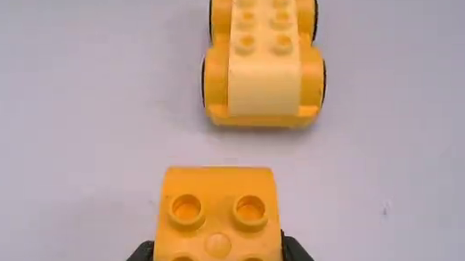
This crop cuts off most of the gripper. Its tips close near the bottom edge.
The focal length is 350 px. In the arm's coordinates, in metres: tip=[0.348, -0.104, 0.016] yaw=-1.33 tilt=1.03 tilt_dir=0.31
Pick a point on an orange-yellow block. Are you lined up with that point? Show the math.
Orange-yellow block: pixel (218, 209)
Where the gripper would land if it went straight down: (218, 258)
Offset right in the image ≈ 0.001 m
Offset up in the image ≈ 0.010 m
Image right, in the arm's axes = (cos(yaw), sin(yaw)) = (cos(-1.33), sin(-1.33)) = (0.238, -0.971)
Image up, in the arm's axes = (-sin(yaw), cos(yaw)) = (0.971, 0.238)
Move = offset right * image right + offset up * image up = 0.001 * (0.238, -0.971) + 0.010 * (0.971, 0.238) = (0.010, 0.001) m
Goal = tip + move = (0.348, -0.104) + (0.010, 0.001) = (0.358, -0.103) m
Distance to move = sqrt(0.010^2 + 0.001^2) = 0.010 m
Lined up (within 0.02 m)? 0.010 < 0.02, so yes
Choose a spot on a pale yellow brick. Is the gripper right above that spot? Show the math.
Pale yellow brick: pixel (264, 93)
Where the gripper would land if it went straight down: (218, 258)
Offset right in the image ≈ 0.017 m
Offset up in the image ≈ 0.075 m
Image right, in the arm's axes = (cos(yaw), sin(yaw)) = (cos(-1.33), sin(-1.33)) = (0.238, -0.971)
Image up, in the arm's axes = (-sin(yaw), cos(yaw)) = (0.971, 0.238)
Move = offset right * image right + offset up * image up = 0.017 * (0.238, -0.971) + 0.075 * (0.971, 0.238) = (0.077, 0.001) m
Goal = tip + move = (0.348, -0.104) + (0.077, 0.001) = (0.425, -0.103) m
Distance to move = sqrt(0.077^2 + 0.001^2) = 0.077 m
Lined up (within 0.02 m)? 0.077 >= 0.02, so no
